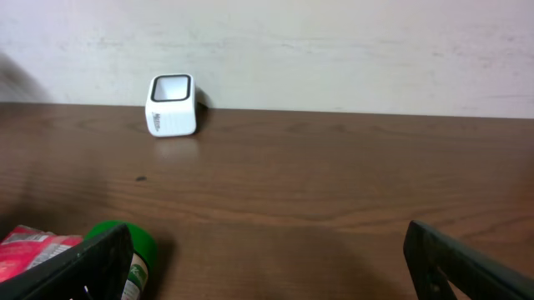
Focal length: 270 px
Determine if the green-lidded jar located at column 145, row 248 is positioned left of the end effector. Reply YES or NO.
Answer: YES.
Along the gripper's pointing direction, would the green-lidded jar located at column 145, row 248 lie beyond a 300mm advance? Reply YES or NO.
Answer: NO.
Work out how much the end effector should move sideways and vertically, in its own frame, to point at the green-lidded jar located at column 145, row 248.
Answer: 110mm to the left, then 115mm down.
